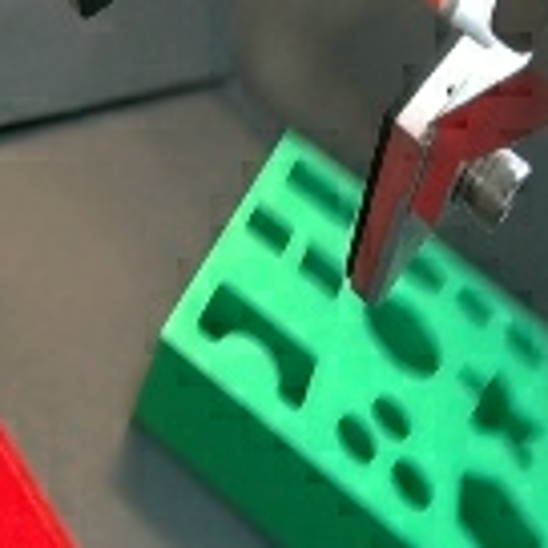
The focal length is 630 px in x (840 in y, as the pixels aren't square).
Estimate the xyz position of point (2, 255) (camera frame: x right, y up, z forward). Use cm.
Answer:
(-15.9, 0.8, 35.2)

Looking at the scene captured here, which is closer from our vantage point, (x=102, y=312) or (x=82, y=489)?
(x=82, y=489)

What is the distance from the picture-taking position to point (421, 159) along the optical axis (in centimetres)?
11.3

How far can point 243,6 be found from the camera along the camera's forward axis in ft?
2.007

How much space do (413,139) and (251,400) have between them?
0.211 meters

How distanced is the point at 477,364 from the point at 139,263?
0.735 ft

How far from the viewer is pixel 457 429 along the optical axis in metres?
0.374

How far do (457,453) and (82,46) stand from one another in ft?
1.118

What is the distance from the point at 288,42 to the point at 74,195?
0.268 m

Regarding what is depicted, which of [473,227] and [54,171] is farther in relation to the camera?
[473,227]

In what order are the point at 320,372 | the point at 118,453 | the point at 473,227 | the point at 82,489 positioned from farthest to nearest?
1. the point at 473,227
2. the point at 320,372
3. the point at 118,453
4. the point at 82,489

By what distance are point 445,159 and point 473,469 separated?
277mm

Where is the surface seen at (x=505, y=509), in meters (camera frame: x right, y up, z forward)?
(0.125, -0.096, 0.365)

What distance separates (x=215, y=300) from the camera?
13.99 inches

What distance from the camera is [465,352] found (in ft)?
1.402

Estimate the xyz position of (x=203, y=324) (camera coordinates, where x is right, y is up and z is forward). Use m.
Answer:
(-0.041, -0.022, 0.362)

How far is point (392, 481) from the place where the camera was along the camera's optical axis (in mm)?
344

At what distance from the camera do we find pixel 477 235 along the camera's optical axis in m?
0.543

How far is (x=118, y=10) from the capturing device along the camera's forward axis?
505 millimetres

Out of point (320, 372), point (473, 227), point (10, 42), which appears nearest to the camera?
point (320, 372)

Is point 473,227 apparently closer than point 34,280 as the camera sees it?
No

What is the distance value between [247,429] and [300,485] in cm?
3.3

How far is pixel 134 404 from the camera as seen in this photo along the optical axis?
33.8cm
